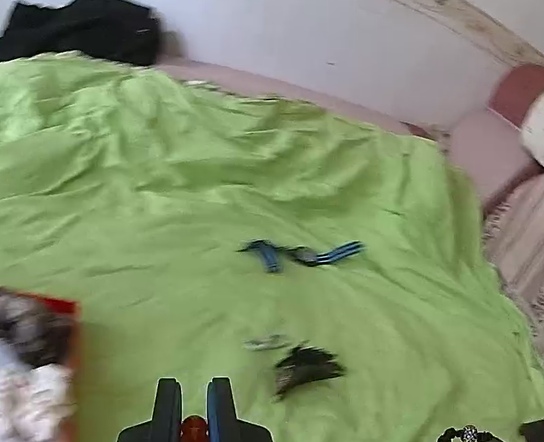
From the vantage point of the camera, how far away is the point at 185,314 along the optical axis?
1.634ft

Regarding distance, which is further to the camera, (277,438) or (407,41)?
(407,41)

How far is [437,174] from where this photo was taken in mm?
796

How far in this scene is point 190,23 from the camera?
2.939 ft

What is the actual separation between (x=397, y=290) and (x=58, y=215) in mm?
567

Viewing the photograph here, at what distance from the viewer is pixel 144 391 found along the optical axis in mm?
387

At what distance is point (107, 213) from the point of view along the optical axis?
61.8cm

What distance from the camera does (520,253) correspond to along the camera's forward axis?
2.532 feet

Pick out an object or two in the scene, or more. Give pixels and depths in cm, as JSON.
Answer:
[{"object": "black hair clip", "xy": [306, 368], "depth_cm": 47.5}, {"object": "green bedspread", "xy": [97, 208], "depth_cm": 62.1}]

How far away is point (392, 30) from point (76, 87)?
29.67 inches

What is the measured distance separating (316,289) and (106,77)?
21.00 inches

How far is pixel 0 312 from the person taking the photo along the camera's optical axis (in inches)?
12.92

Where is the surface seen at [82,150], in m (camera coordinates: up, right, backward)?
(0.129, -0.316, -0.654)

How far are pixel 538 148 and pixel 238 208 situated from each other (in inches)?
26.33

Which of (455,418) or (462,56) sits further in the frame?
(462,56)

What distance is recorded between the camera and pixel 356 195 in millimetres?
798

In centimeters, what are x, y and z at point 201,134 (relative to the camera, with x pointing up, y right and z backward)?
(15.3, -11.9, -71.9)

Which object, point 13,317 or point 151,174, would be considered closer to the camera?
point 13,317
